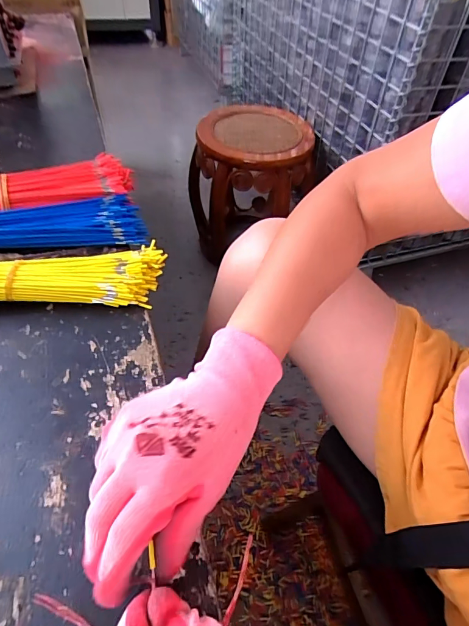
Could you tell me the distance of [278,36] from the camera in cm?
112.9

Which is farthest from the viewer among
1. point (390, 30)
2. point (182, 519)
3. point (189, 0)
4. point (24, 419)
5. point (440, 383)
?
point (189, 0)

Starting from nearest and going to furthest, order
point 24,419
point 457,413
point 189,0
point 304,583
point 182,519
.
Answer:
point 182,519 < point 24,419 < point 457,413 < point 304,583 < point 189,0

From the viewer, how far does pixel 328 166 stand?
1.062 meters

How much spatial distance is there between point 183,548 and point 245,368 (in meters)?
0.111

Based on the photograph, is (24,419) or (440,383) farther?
(440,383)

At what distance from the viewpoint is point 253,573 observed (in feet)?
2.321

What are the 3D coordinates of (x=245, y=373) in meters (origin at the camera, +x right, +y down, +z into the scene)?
(0.007, 0.042, 0.252)

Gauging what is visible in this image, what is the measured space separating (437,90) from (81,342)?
33.40 inches

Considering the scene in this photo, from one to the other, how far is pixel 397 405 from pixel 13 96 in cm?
78.3

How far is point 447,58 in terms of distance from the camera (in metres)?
0.761

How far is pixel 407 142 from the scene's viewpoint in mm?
311

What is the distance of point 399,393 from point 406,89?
0.653 meters

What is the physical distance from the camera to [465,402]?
362 millimetres

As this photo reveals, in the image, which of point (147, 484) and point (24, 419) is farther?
point (24, 419)

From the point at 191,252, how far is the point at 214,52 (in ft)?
3.566

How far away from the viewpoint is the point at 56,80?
2.484 ft

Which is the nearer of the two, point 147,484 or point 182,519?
point 147,484

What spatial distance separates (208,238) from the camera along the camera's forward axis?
1.275 m

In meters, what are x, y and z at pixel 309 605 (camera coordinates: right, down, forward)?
(0.139, 0.542, 0.681)

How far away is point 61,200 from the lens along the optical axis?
47.8 centimetres

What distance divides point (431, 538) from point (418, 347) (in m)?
0.186

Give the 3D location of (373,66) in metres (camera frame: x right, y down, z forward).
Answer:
(0.290, -0.507, 0.831)
